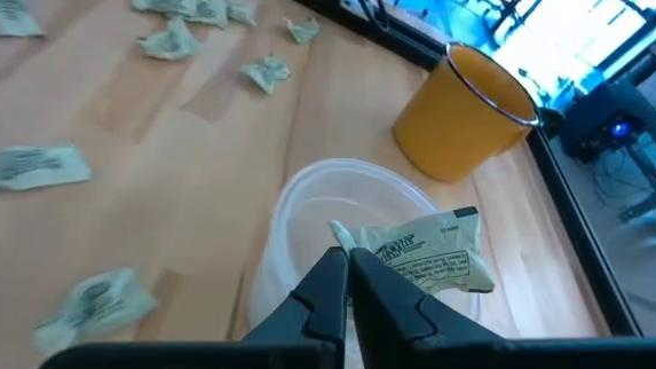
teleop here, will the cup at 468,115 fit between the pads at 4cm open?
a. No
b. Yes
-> a. No
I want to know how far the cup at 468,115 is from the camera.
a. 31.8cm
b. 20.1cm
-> a. 31.8cm
